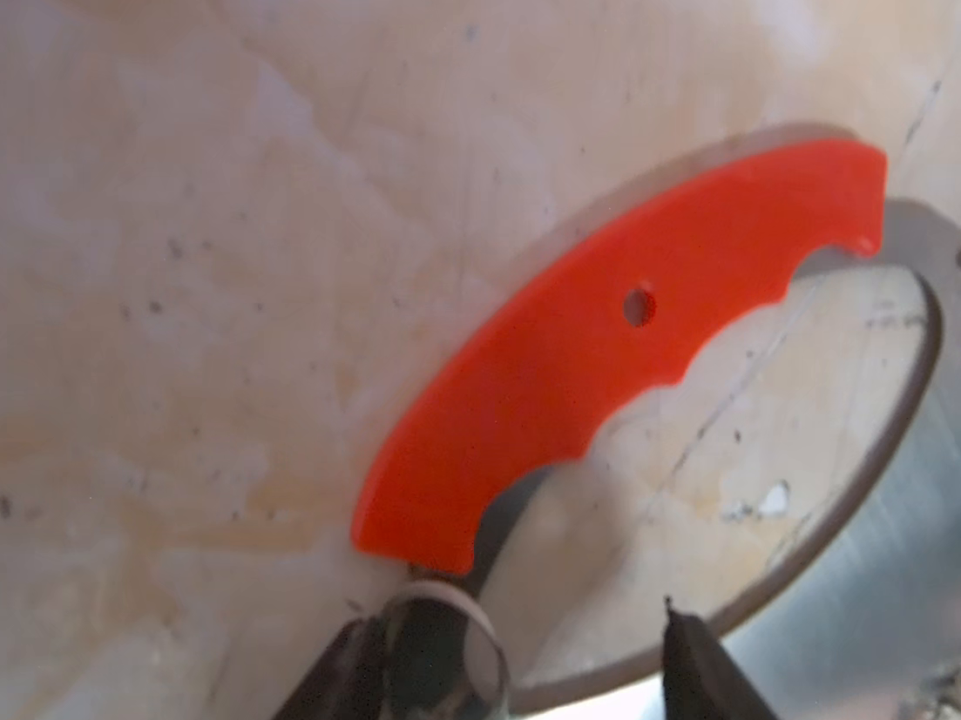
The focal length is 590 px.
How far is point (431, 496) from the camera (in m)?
0.10
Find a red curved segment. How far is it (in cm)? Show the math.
Pixel: (610, 321)
Edge pixels: (353, 539), (860, 143)
Size in the image = √((860 - 353)² + (539 - 143)²) = 643 px
Actual size ≈ 11.9 cm
Depth = focal length · actual size / size in the image = 590 · 11.9 / 643 = 10.9 cm
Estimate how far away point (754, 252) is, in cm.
11.2
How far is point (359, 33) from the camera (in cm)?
9.6
